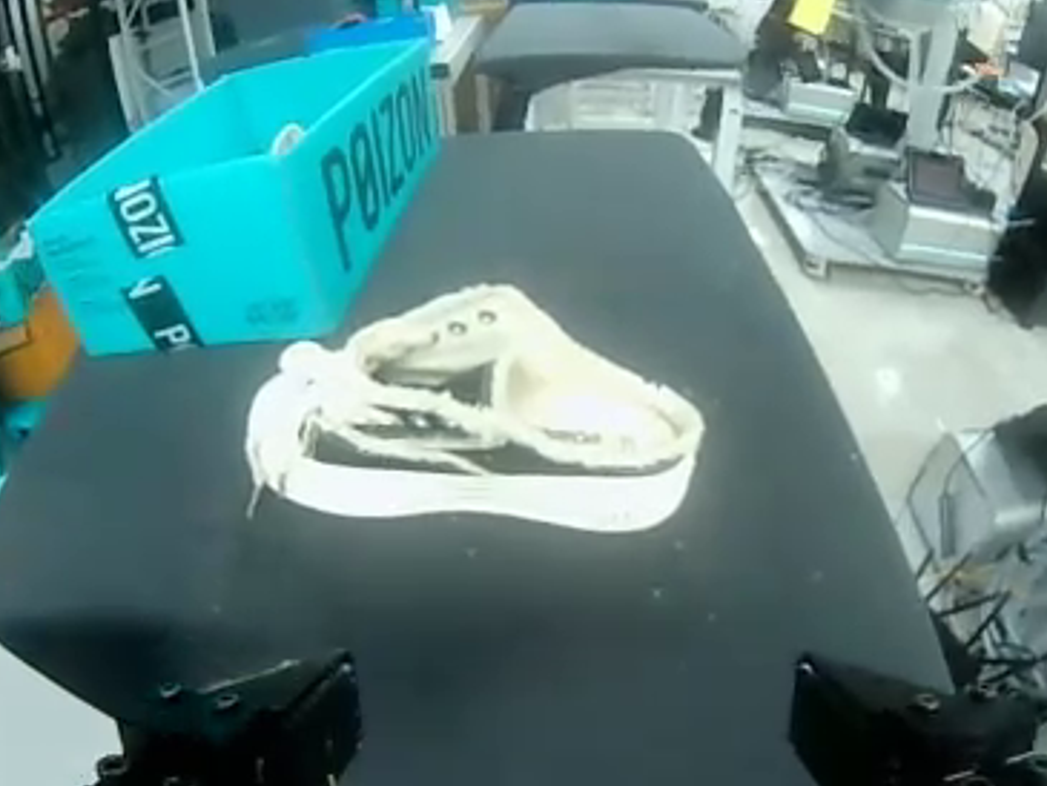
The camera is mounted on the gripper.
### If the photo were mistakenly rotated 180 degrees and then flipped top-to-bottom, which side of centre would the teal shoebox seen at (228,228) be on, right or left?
right

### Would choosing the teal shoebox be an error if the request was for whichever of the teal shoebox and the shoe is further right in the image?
yes

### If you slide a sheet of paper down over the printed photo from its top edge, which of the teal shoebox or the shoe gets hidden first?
the teal shoebox

